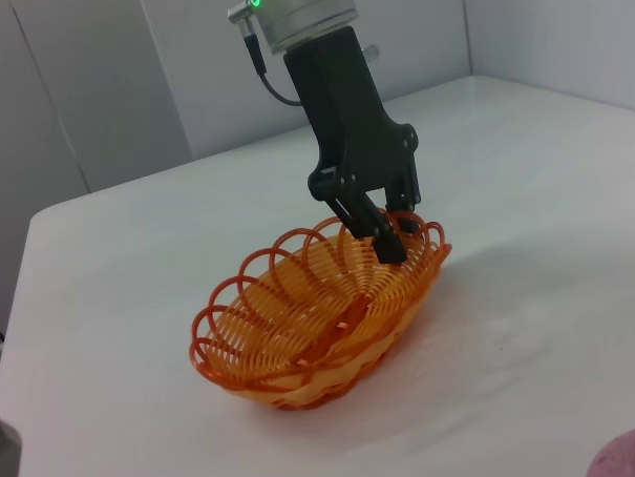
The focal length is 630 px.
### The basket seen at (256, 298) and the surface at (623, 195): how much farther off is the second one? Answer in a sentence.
The difference in camera distance, the surface at (623, 195) minus the basket seen at (256, 298), is 8.1 cm.

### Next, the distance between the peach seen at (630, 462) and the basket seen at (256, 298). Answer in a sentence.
The actual distance between the peach seen at (630, 462) and the basket seen at (256, 298) is close to 22.3 cm.

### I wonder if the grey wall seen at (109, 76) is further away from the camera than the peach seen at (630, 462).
Yes.

